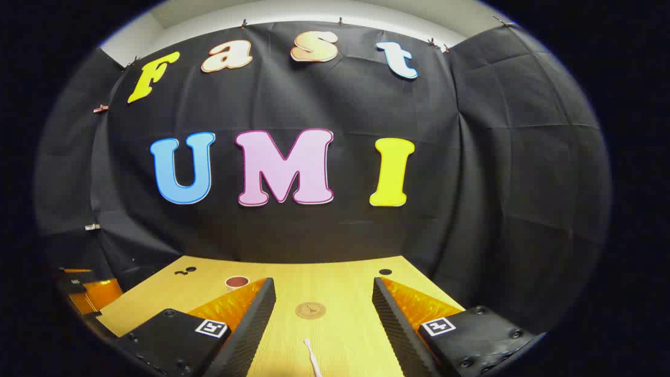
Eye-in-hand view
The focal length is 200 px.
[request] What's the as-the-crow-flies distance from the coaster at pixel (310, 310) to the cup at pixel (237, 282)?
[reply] 9.2 inches
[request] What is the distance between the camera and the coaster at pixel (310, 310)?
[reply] 17.8 inches
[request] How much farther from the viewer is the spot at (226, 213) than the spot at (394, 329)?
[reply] 23.1 inches
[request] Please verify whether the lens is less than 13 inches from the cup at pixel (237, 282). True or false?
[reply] False
